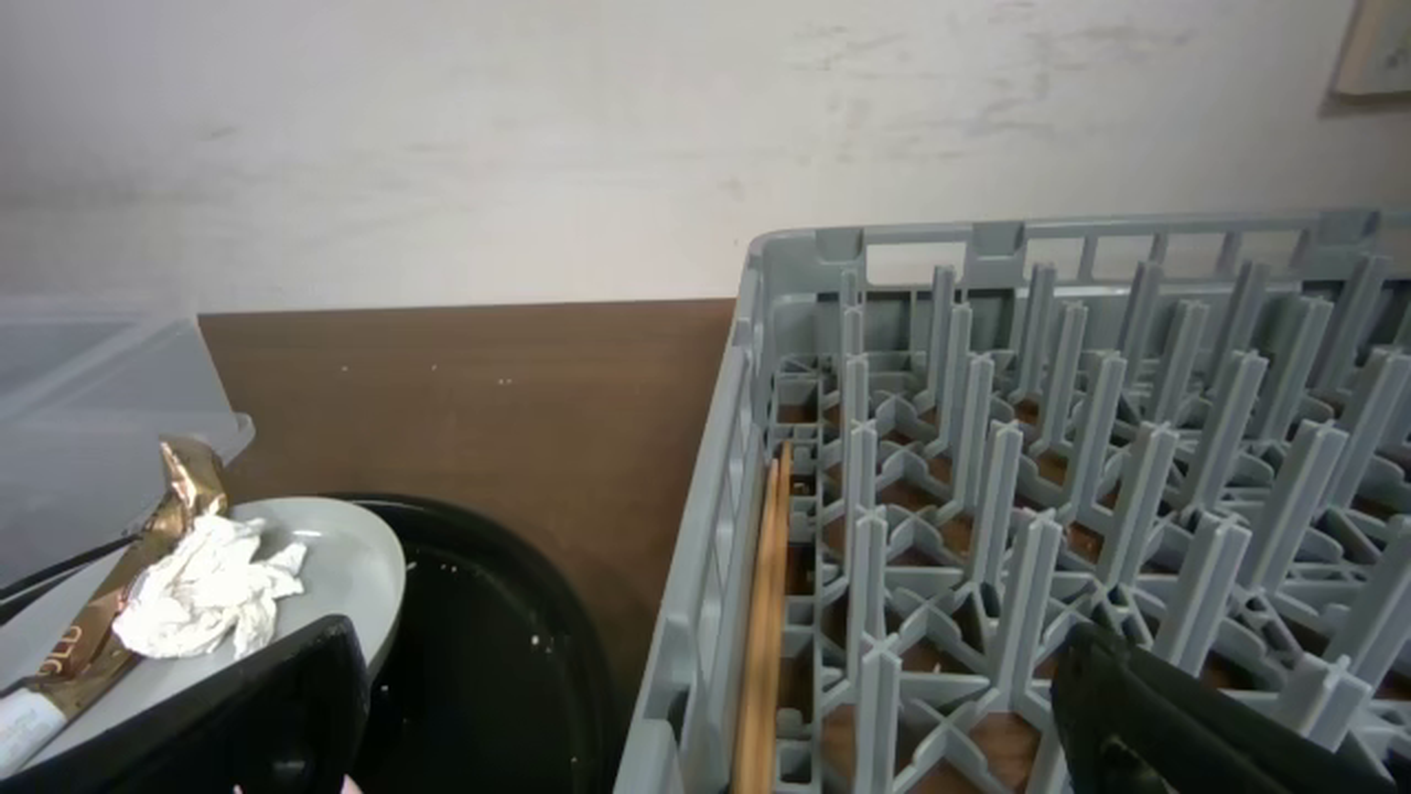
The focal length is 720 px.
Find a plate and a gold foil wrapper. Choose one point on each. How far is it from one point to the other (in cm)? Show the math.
Plate: pixel (356, 570), depth: about 34.5 cm
Gold foil wrapper: pixel (91, 660), depth: about 30.2 cm
Offset in the image plane: about 9.7 cm
Depth offset = 34.5 - 30.2 = 4.3 cm
Straight-line distance = sqrt(offset in the image plane^2 + depth offset^2) = sqrt(9.7^2 + 4.3^2) = 10.6 cm
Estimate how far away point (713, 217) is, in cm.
60.4
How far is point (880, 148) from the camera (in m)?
0.559
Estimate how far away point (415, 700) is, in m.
0.295
